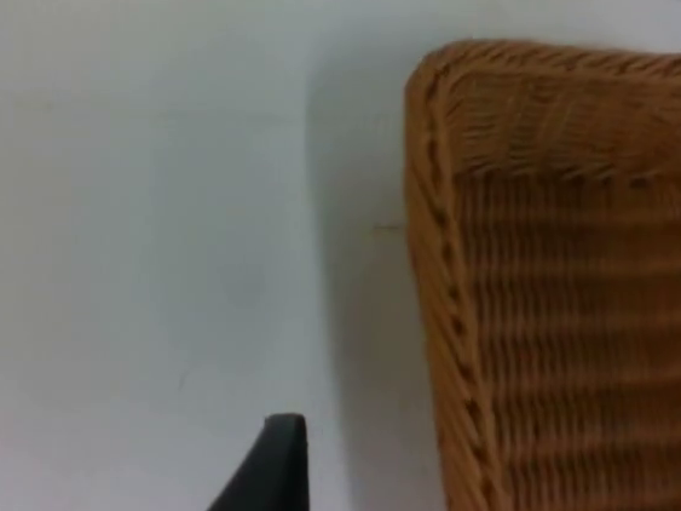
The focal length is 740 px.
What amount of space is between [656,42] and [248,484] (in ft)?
1.205

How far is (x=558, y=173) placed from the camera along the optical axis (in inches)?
13.39

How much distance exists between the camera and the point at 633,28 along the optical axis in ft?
1.304

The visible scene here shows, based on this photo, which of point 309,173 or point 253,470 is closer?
point 253,470

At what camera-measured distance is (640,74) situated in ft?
0.986

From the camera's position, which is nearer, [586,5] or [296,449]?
[296,449]

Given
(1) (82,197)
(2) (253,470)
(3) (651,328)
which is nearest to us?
(2) (253,470)

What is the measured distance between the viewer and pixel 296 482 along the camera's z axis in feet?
0.424

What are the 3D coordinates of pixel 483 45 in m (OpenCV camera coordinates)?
(0.052, -0.077, 0.276)

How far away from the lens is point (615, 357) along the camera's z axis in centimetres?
32.3

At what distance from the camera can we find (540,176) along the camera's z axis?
1.106 feet

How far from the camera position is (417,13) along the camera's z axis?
13.88 inches

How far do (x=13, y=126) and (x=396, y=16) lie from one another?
17.6 centimetres

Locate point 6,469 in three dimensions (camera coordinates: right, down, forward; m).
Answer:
(-0.107, 0.069, 0.238)

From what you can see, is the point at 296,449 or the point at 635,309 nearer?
the point at 296,449

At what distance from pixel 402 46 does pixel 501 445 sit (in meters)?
0.181

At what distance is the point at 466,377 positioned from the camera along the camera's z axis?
241 millimetres

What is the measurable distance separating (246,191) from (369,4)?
0.377 ft

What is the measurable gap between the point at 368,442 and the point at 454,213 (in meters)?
0.094

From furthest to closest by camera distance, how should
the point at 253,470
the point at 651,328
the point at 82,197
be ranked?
the point at 651,328 → the point at 82,197 → the point at 253,470

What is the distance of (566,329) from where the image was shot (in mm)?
319

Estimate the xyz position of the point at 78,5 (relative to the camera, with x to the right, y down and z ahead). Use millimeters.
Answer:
(-104, -99, 296)

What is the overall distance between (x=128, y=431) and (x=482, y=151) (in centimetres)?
18.0
